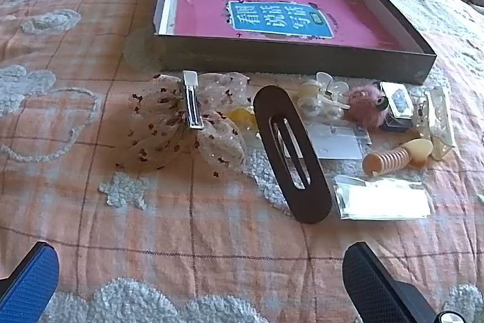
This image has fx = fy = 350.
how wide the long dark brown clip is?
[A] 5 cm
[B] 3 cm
[B]
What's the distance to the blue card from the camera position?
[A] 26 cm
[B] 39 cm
[B]
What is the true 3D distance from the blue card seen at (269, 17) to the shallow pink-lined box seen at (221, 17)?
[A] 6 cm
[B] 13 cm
[A]
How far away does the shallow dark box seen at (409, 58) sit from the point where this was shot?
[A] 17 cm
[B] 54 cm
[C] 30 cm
[C]
